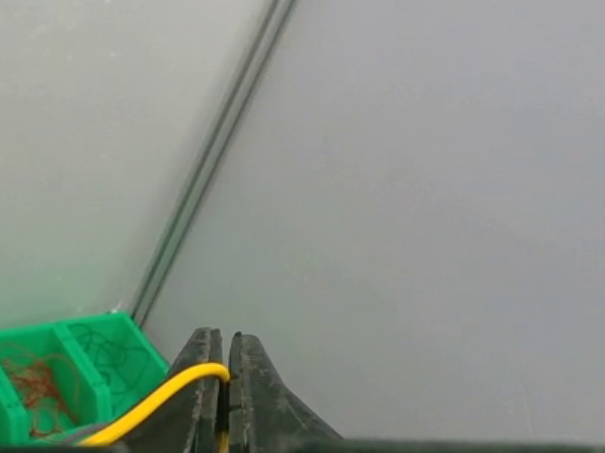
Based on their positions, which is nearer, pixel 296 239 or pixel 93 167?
pixel 93 167

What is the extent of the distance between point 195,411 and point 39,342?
0.869 m

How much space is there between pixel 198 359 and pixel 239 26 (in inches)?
32.52

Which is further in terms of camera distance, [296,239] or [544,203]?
[296,239]

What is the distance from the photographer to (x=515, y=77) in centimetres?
76.5

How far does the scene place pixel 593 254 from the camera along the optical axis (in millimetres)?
737

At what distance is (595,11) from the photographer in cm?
71.9

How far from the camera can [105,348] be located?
37.94 inches

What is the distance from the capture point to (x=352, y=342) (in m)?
0.906

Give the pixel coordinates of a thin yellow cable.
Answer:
[159, 395]

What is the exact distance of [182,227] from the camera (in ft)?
3.411

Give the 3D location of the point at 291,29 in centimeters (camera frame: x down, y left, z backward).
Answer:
(-27.0, 1.8, -91.4)

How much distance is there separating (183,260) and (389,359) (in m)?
0.382

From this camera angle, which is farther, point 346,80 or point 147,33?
point 346,80

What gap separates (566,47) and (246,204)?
0.467 metres

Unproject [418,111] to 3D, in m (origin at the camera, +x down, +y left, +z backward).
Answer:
(-0.140, -0.139, -0.828)

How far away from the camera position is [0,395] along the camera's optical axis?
738 mm

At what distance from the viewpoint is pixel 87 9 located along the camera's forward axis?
0.690 meters
